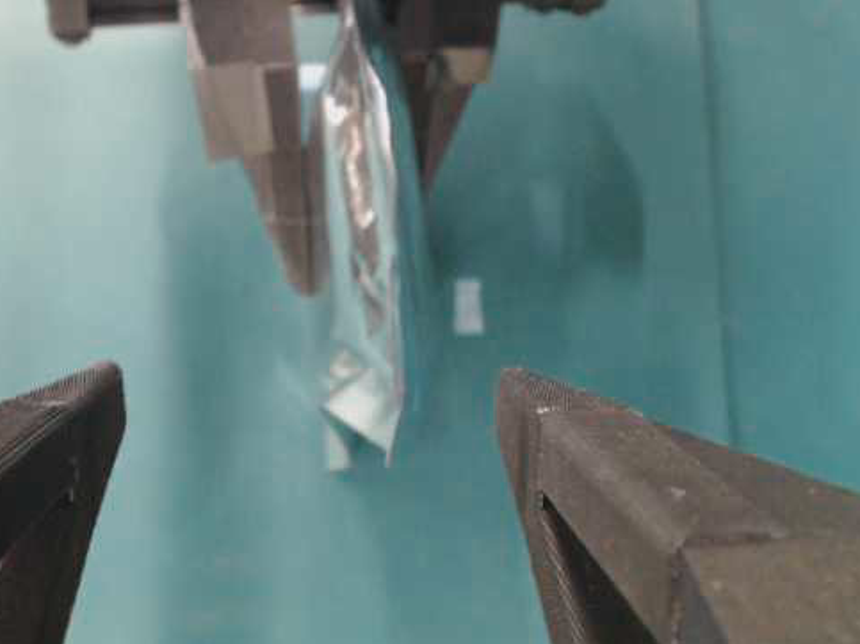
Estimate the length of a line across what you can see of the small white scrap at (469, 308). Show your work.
Physical span ≈ 2.0 cm
Edge pixels: (469, 278), (469, 335)
Span in pixels = 335 − 278 = 57 px
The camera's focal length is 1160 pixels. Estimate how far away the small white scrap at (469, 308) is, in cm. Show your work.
Distance from the camera = focal length × physical span / span in pixels = 1160 × 2.0 / 57 = 40.7 cm
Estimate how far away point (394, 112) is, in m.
0.22
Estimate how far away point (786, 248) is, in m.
0.40
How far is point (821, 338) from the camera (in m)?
0.40
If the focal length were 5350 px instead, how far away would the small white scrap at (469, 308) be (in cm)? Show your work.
Distance from the camera = focal length × physical span / span in pixels = 5350 × 2.0 / 57 = 187.7 cm
